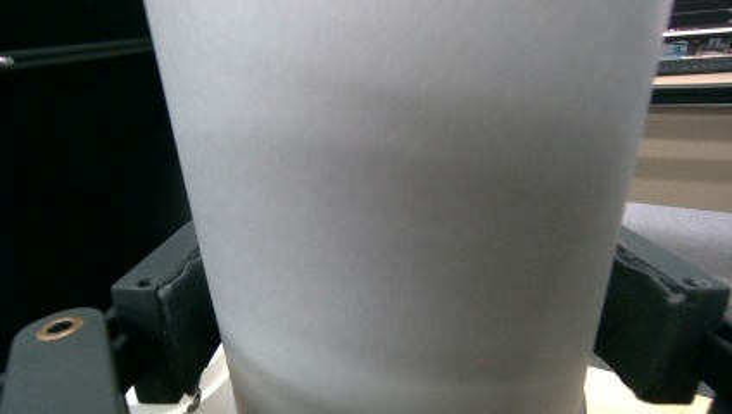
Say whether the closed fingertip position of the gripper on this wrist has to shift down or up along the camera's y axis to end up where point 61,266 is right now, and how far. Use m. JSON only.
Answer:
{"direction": "down", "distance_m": 0.149}

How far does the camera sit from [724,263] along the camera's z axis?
1.401m

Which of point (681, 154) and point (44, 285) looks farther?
point (681, 154)

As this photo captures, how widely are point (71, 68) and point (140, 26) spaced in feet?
0.797

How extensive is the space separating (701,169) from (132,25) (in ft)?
5.910

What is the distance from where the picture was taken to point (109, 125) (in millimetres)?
1045

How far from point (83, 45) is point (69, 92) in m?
0.126

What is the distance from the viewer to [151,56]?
44.16 inches

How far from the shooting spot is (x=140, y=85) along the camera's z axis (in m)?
1.109

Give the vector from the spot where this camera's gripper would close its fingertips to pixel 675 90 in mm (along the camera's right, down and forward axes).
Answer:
(696, -270, 732)

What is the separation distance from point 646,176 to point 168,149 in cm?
160.7

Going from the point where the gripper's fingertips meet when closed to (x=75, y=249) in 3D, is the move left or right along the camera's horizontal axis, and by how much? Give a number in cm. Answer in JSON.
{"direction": "left", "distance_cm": 78.1}

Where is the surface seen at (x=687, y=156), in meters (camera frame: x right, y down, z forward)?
(1.042, -0.163, 1.202)

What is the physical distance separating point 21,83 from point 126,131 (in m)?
0.257

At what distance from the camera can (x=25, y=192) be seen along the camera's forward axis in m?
0.887

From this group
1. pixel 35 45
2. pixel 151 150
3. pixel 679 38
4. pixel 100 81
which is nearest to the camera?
pixel 35 45

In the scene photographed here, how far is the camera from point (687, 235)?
1401 millimetres

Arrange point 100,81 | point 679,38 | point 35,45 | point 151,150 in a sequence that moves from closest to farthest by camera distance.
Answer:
point 35,45 < point 100,81 < point 151,150 < point 679,38

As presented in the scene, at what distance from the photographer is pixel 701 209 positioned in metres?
1.245

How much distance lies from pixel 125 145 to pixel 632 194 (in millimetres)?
1671

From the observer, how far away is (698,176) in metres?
1.212

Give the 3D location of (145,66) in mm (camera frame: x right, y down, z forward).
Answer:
(-654, -419, 1113)

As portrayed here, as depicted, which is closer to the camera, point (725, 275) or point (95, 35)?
point (95, 35)

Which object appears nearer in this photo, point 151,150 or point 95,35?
point 95,35

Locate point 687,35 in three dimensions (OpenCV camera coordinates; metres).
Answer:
(1.156, -0.613, 1.336)

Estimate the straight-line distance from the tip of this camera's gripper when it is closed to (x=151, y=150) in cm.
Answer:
126.2

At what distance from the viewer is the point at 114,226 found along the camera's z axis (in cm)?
108.4
